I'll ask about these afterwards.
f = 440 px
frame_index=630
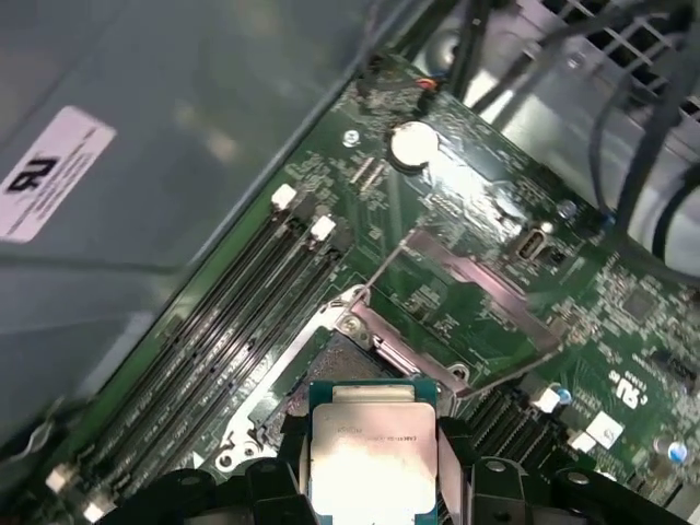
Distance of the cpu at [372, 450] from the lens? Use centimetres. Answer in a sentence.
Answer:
The cpu at [372, 450] sits 14.6 cm from the camera.
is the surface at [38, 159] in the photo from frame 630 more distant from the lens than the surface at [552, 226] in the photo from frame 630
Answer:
No
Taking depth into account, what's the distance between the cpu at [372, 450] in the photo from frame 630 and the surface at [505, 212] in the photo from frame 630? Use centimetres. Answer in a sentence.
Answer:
As the crow flies, the cpu at [372, 450] in the photo from frame 630 to the surface at [505, 212] in the photo from frame 630 is 11.7 cm.
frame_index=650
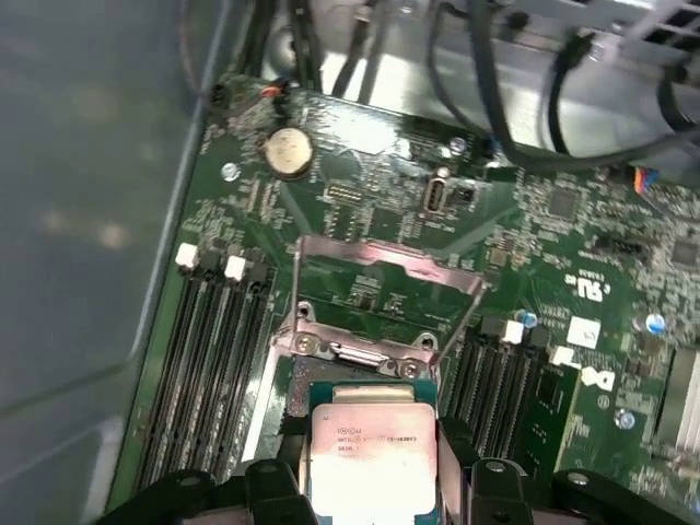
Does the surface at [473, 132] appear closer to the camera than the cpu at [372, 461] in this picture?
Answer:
No
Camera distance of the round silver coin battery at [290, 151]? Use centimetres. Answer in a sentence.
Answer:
The round silver coin battery at [290, 151] lies at roughly 18.7 cm from the camera.
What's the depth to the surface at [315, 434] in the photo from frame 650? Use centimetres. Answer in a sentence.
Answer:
The camera depth at the surface at [315, 434] in the photo from frame 650 is 14.8 cm.
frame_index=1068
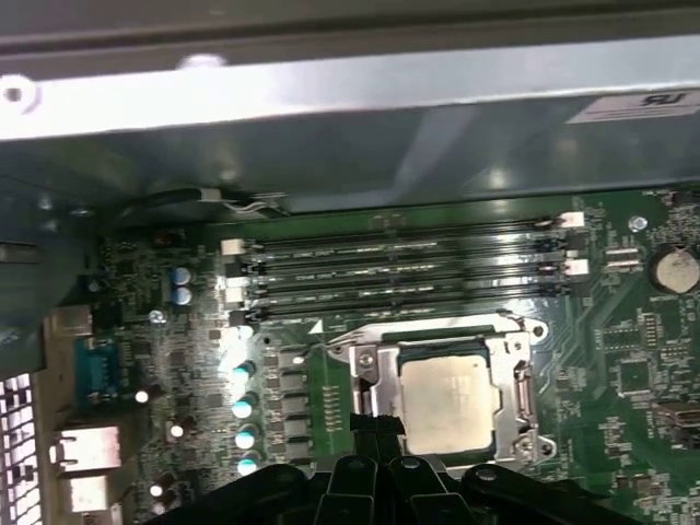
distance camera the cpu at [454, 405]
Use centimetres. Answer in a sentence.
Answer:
Along the camera's viewing axis, the cpu at [454, 405] is 19.7 cm out.
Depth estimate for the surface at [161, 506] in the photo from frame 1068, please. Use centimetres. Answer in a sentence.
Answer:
The surface at [161, 506] in the photo from frame 1068 sits 19.1 cm from the camera.
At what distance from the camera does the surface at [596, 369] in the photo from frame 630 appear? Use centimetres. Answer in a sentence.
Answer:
Relative to the camera, the surface at [596, 369] in the photo from frame 630 sits at a depth of 19.2 cm.
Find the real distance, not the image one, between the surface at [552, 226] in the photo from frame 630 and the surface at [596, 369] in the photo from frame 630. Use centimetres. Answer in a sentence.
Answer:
A straight line from the surface at [552, 226] in the photo from frame 630 to the surface at [596, 369] in the photo from frame 630 would be 6.6 cm long.
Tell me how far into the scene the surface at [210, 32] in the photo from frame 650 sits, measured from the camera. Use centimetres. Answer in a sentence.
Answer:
Relative to the camera, the surface at [210, 32] in the photo from frame 650 sits at a depth of 18.0 cm.
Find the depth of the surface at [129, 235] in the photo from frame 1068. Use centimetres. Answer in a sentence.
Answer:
The z-distance from the camera to the surface at [129, 235] in the photo from frame 1068 is 20.4 cm.
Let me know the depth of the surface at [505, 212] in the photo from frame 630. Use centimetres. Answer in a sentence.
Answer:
The camera sees the surface at [505, 212] in the photo from frame 630 at a depth of 19.4 cm.
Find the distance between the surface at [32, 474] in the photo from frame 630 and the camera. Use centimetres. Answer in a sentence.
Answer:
From the look of it, the surface at [32, 474] in the photo from frame 630 is 19.2 cm from the camera.
